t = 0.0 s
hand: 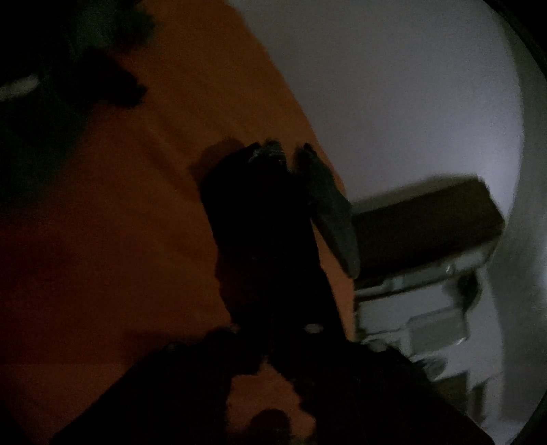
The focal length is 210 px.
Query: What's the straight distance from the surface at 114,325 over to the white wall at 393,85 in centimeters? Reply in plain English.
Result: They're about 138.8 centimetres apart.
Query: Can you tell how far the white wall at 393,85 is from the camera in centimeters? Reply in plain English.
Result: 81.3 centimetres or so.
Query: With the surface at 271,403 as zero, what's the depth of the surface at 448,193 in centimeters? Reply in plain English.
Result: The surface at 448,193 sits 93.7 centimetres further back.
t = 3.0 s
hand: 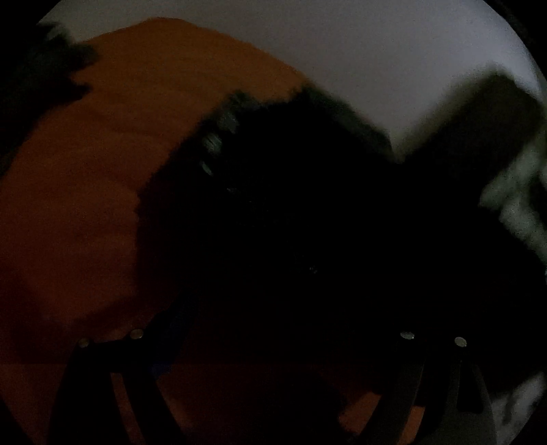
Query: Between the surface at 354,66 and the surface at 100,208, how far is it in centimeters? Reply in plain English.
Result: 134.0 centimetres
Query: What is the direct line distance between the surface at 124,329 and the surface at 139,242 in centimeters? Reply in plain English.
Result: 9.5 centimetres or so.
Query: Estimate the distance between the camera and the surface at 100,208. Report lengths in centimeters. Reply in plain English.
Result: Roughly 18.9 centimetres.
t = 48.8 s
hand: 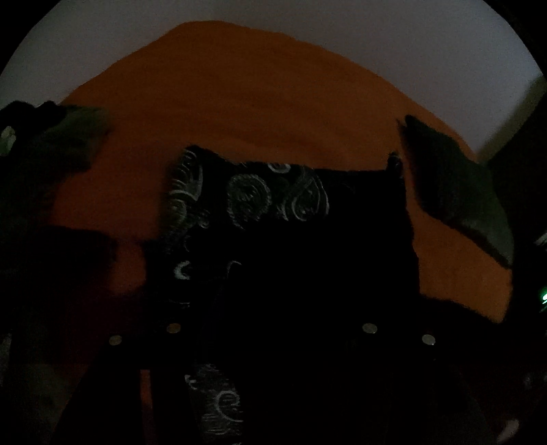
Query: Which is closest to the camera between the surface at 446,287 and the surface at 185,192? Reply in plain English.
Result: The surface at 185,192, it seems.
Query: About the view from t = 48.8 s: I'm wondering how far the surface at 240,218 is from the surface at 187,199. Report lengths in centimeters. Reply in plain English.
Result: About 4.5 centimetres apart.
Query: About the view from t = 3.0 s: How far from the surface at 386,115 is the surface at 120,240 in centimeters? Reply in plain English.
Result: The distance is about 154.3 centimetres.
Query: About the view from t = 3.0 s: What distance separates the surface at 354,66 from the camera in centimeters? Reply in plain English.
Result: Approximately 87.5 centimetres.
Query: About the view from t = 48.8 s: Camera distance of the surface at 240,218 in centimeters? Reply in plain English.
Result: I'd say 15.3 centimetres.
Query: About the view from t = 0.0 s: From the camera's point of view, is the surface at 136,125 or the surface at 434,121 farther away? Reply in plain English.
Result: The surface at 434,121 is the more distant one.
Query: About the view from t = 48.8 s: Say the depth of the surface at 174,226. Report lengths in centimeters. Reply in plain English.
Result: 14.5 centimetres.
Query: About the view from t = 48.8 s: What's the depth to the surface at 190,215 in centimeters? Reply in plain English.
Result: It's about 14.8 centimetres away.
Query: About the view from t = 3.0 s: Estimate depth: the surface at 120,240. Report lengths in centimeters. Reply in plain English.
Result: It's about 18.6 centimetres away.
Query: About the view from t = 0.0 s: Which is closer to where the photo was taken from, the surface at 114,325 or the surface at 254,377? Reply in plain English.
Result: The surface at 114,325 sits closer.
